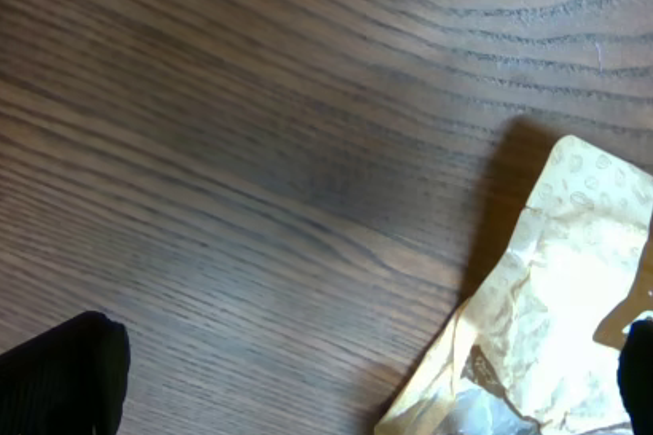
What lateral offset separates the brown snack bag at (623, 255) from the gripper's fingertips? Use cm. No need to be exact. right: 9 cm
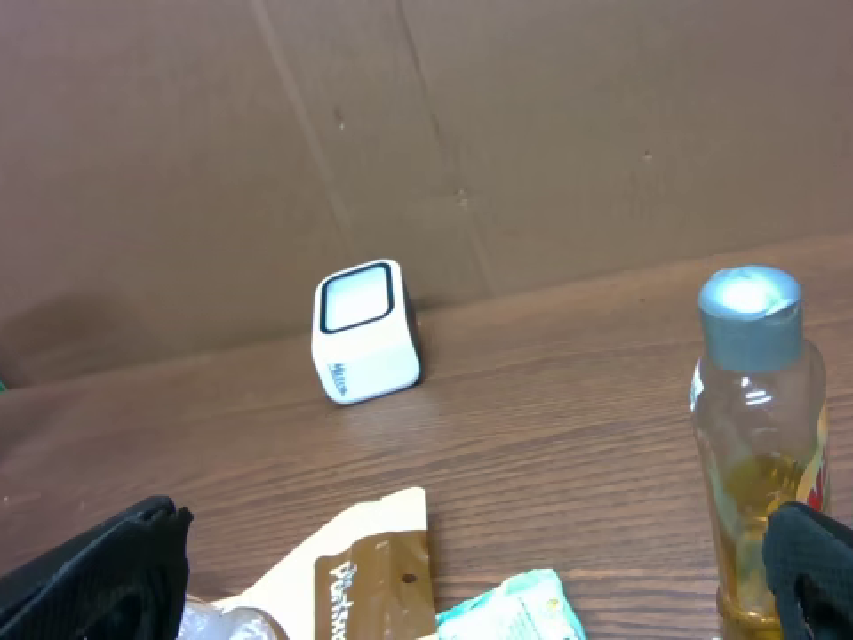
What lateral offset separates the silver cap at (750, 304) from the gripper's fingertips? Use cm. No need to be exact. right: 8 cm
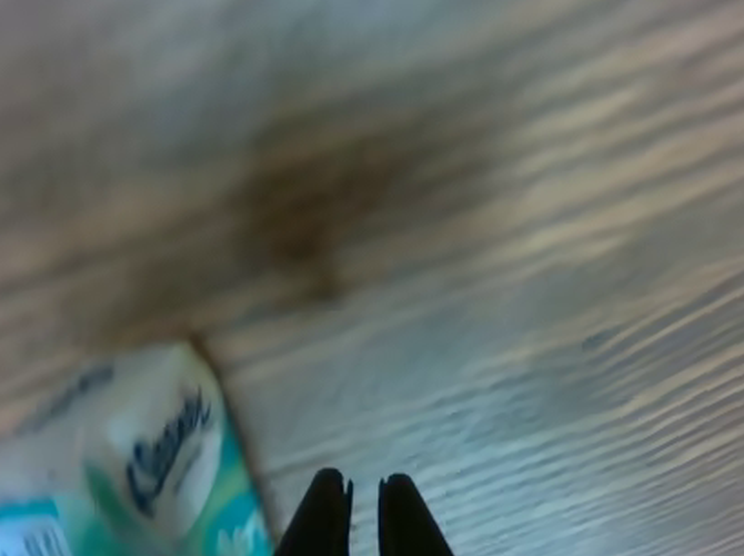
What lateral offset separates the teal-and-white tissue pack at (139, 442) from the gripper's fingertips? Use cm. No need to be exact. left: 5 cm
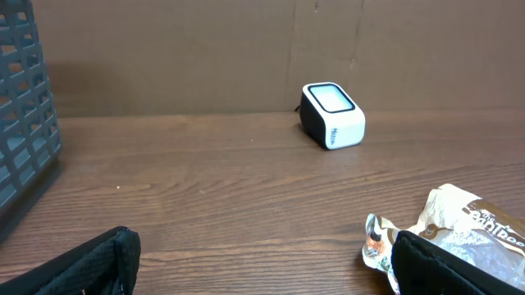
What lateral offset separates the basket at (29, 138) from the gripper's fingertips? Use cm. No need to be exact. left: 28 cm
